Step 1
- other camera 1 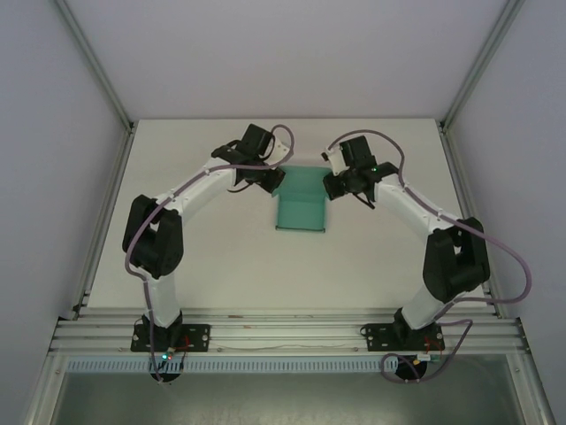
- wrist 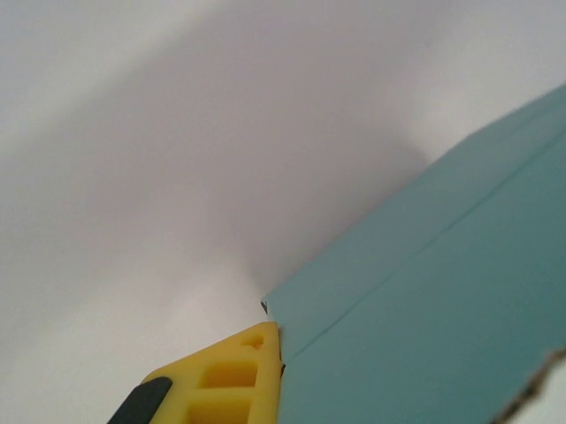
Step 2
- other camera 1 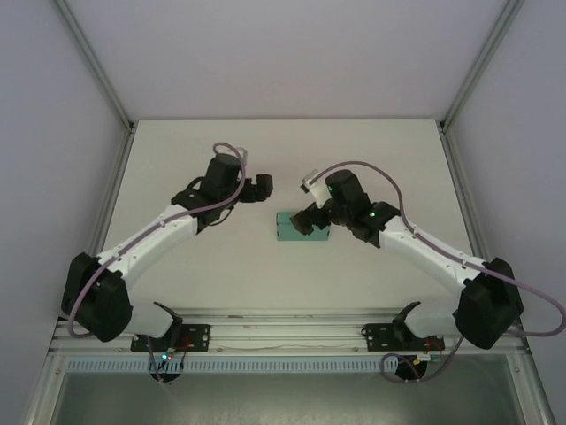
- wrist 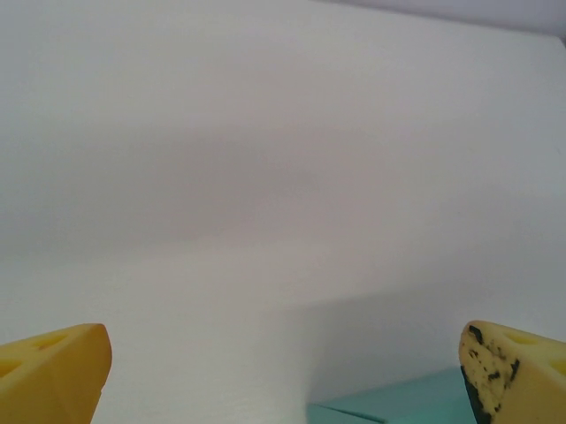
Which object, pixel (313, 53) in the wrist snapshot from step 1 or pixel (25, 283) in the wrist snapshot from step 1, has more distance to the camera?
Pixel (313, 53) in the wrist snapshot from step 1 is the farther one.
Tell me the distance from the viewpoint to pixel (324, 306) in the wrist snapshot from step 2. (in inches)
Approximately 11.4 inches.
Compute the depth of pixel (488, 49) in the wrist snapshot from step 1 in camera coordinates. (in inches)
It's 10.1 inches away.
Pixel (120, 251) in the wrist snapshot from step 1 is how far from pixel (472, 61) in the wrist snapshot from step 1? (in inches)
My estimate is 11.0 inches.
